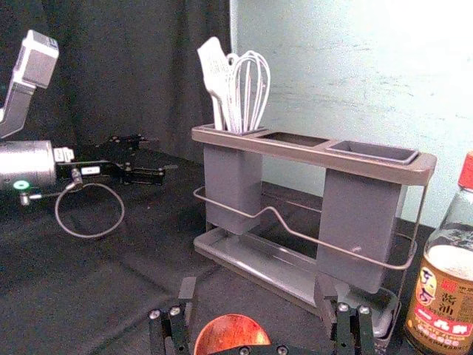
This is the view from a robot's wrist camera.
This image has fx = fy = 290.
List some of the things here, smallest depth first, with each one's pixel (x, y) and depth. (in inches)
- soy sauce bottle: [439, 321], 8.9 in
- gray utensil holder rack: [366, 183], 8.9 in
- red wooden bowl: [227, 331], 9.5 in
- white spatula: [214, 63], 12.0 in

